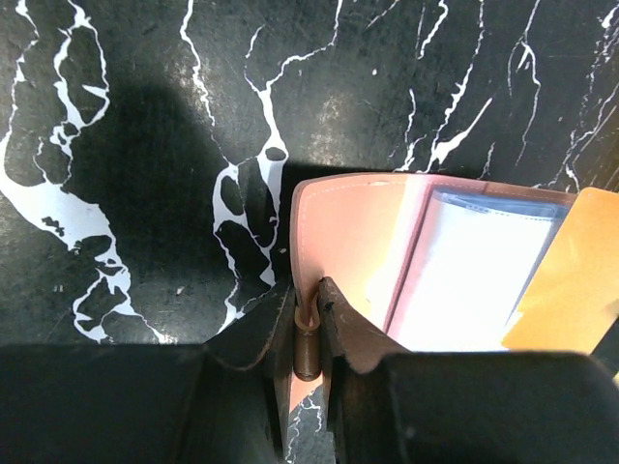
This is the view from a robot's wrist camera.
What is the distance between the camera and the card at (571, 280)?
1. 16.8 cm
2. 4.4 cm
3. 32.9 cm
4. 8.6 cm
1. 16.8 cm
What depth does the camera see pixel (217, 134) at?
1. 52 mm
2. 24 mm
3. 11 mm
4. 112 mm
4. 112 mm
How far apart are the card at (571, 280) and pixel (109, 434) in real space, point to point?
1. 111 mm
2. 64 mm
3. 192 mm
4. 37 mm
3. 192 mm
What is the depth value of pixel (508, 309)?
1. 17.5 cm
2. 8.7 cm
1. 17.5 cm
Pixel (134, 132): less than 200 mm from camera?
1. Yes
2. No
1. Yes
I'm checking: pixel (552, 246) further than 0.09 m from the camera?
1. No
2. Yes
2. Yes
